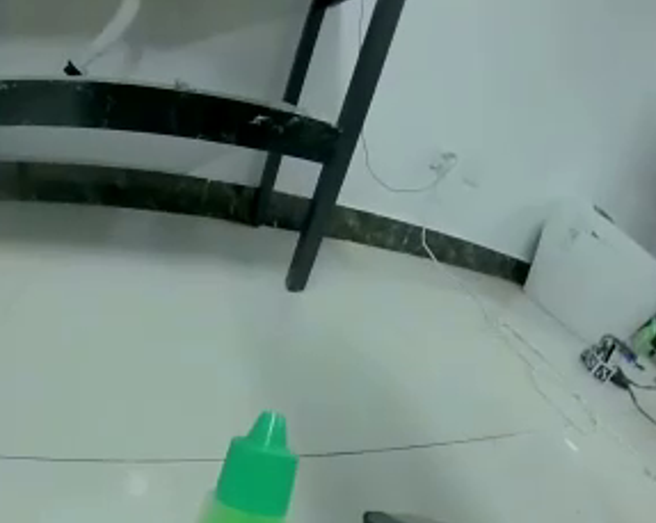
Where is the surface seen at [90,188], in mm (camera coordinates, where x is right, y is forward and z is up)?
(-682, 899, 255)

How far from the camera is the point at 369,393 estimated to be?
1.718ft

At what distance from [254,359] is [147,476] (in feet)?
0.843

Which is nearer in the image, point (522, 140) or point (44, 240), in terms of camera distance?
point (44, 240)

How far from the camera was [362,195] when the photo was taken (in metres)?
1.255

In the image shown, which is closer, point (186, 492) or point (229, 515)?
point (229, 515)

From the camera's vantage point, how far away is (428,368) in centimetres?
66.4

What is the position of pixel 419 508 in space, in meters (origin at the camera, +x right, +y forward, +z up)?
(0.124, 0.346, -0.285)

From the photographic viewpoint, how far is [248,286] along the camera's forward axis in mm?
729

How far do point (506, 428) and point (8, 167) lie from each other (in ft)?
4.598

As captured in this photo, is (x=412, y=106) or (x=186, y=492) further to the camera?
(x=412, y=106)

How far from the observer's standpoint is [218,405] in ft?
1.279

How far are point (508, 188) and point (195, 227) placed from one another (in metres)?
1.266

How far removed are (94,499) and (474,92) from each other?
58.97 inches

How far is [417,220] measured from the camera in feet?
4.547

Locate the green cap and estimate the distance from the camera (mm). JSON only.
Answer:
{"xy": [248, 505], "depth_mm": 99}

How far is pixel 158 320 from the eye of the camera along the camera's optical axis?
1.678 ft

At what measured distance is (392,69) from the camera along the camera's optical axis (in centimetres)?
110.1
